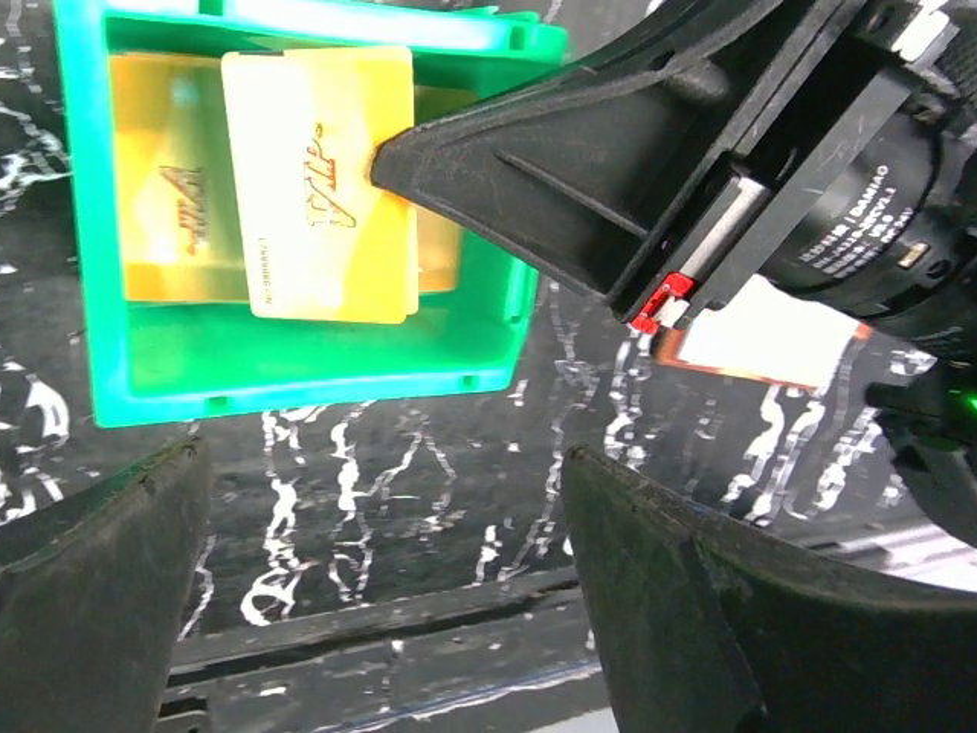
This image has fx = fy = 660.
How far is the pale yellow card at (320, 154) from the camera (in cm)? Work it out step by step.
Real size ≈ 8.3 cm
Endpoints: (316, 49), (327, 319)
Apparent size = √((327 − 316)² + (319 − 49)²) = 270 px
Depth = focal length × real size / apparent size = 660 × 8.3 / 270 = 20.3 cm
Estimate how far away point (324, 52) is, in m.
0.181
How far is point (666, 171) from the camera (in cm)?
17.9
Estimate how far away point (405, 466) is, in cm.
34.7
